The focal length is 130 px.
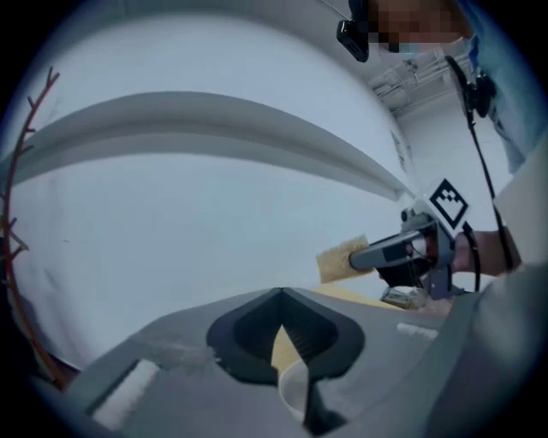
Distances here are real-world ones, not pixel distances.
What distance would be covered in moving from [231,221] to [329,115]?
677 millimetres

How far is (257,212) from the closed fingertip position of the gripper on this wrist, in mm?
407

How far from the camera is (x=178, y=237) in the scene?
0.38 meters

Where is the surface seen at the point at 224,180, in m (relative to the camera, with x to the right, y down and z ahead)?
(-0.190, -0.150, 0.447)

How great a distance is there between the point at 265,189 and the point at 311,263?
1.348ft

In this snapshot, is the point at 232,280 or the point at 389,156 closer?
the point at 232,280

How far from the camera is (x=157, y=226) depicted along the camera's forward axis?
345 millimetres

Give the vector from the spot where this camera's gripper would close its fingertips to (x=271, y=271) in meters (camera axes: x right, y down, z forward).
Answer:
(-0.027, 0.156, 0.407)

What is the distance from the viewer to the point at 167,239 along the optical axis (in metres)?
0.36

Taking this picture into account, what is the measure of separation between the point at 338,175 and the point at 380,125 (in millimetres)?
880

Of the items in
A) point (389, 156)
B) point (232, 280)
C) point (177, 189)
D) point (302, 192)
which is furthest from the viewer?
point (389, 156)

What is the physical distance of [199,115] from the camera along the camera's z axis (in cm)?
36.1

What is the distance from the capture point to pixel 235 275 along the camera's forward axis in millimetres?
454

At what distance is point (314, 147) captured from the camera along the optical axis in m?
0.62

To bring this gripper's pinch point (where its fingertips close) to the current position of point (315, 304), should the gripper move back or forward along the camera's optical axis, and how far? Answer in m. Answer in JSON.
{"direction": "back", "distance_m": 0.038}

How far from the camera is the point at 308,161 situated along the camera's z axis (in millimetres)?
615

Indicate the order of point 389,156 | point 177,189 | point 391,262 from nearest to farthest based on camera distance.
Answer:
point 391,262 → point 177,189 → point 389,156

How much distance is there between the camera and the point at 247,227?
1.574 feet

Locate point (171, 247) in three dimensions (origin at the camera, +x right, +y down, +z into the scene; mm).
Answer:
(-354, 89, 363)

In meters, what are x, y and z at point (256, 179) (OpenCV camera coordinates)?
(-0.080, -0.169, 0.500)

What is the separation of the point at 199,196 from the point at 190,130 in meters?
0.27

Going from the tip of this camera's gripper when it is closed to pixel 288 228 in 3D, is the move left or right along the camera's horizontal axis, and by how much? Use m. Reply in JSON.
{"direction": "right", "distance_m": 0.047}

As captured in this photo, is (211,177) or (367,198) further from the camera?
(367,198)

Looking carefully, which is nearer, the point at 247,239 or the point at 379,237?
the point at 247,239

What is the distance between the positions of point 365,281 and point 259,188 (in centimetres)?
90.7

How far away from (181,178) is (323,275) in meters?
0.51

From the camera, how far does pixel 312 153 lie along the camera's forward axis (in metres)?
0.63
